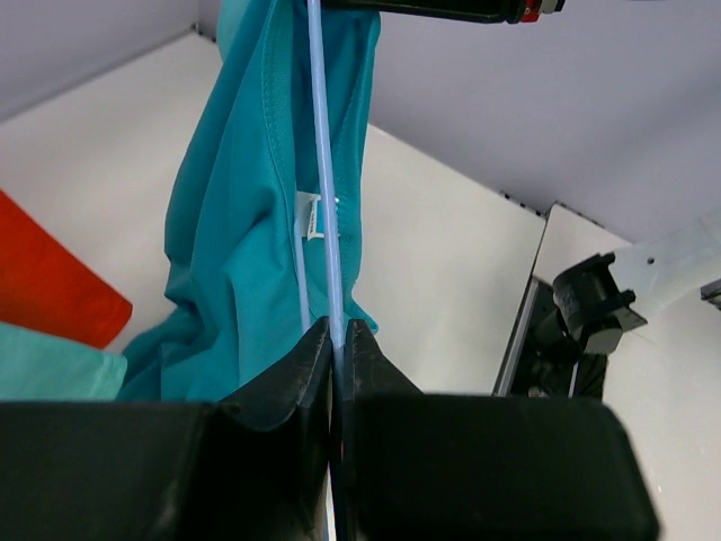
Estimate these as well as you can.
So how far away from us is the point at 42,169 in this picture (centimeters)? 53.4
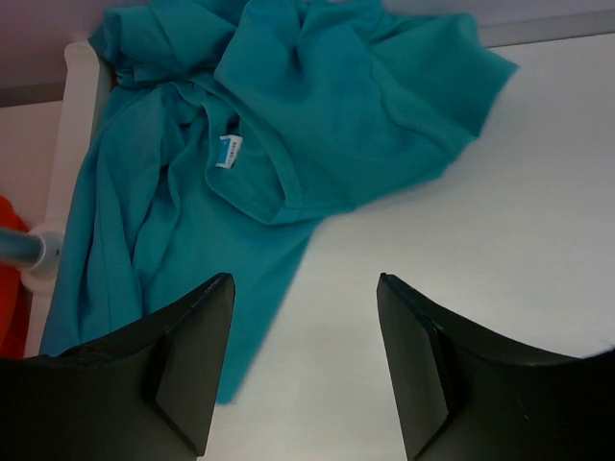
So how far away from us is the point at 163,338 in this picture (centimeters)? 8.4
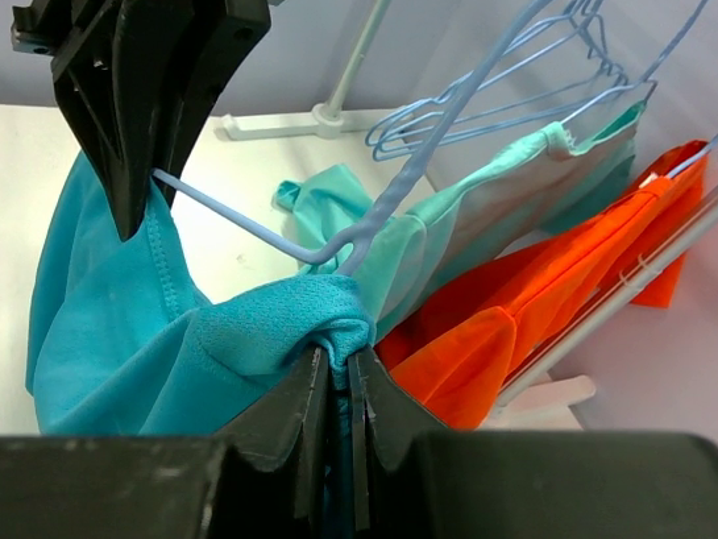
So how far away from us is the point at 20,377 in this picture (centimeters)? 44.3
